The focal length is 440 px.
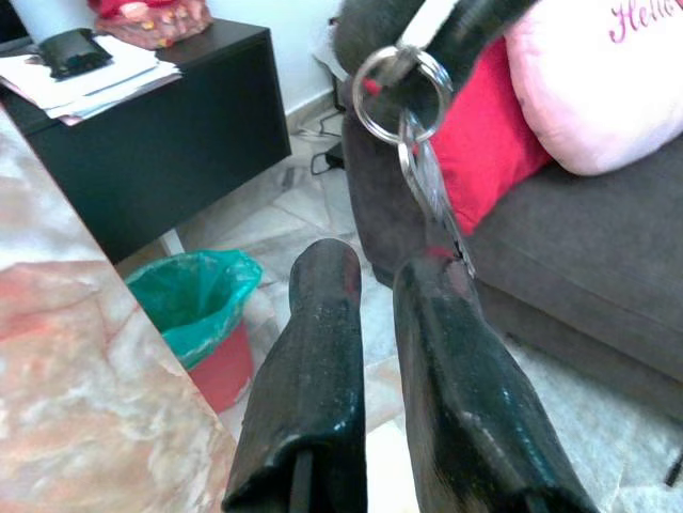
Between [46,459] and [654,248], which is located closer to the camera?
[46,459]

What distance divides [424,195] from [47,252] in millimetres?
275

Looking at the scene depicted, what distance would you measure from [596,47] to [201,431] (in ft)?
2.270

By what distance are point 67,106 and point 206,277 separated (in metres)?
0.380

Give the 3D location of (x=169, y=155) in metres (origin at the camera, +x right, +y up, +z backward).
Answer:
(-0.372, 0.217, -0.892)

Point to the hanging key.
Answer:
(433, 204)

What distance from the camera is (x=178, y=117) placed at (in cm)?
87.4

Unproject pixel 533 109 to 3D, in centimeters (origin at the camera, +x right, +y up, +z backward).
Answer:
(26.9, 21.6, -61.4)

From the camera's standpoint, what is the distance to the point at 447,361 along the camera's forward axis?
6.1cm

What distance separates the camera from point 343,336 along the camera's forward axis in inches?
2.67

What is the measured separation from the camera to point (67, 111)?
2.279 ft

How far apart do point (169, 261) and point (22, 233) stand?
0.619m

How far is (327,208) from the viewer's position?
137.2 cm

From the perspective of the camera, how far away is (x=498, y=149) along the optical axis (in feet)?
2.110

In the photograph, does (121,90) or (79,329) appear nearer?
(79,329)

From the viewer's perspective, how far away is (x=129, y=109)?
0.790 m

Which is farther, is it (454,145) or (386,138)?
(454,145)

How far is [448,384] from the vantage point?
58 millimetres
